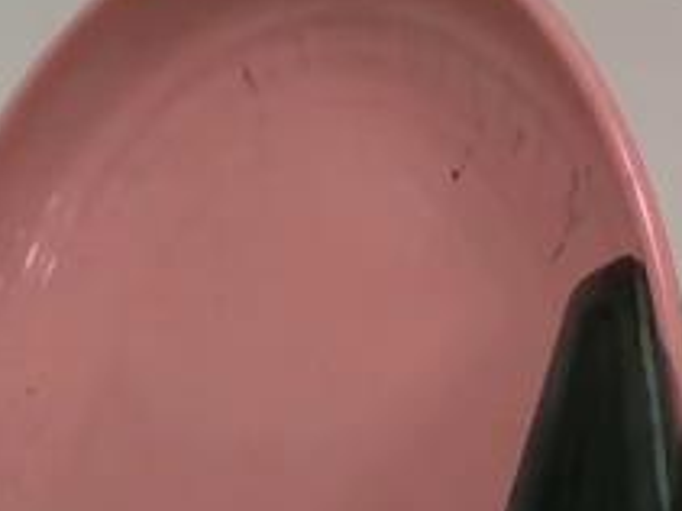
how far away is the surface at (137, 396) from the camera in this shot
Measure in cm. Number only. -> 21.5
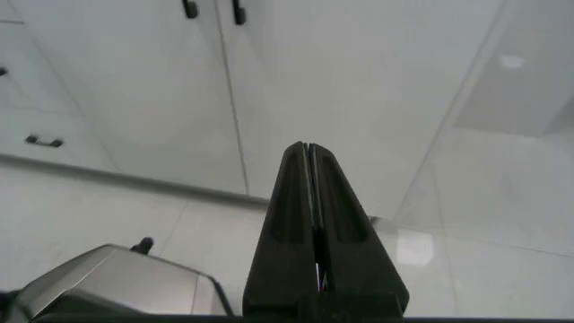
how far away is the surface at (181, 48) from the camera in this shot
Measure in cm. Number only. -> 53.2
